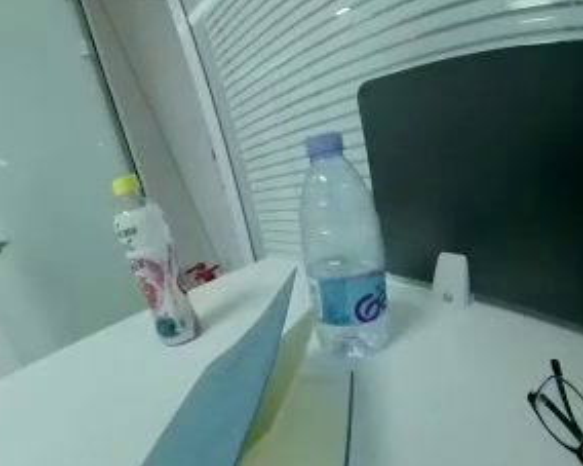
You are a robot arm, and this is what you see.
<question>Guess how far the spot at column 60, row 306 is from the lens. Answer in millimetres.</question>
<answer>1205 millimetres</answer>
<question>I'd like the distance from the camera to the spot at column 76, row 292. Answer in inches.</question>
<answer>49.6 inches</answer>
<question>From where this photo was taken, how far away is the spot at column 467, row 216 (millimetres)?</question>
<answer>328 millimetres</answer>
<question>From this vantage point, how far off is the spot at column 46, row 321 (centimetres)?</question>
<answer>115.4 centimetres</answer>
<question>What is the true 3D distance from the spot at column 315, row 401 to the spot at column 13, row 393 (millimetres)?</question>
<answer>437 millimetres</answer>
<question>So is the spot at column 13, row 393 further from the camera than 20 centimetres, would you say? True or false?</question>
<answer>true</answer>
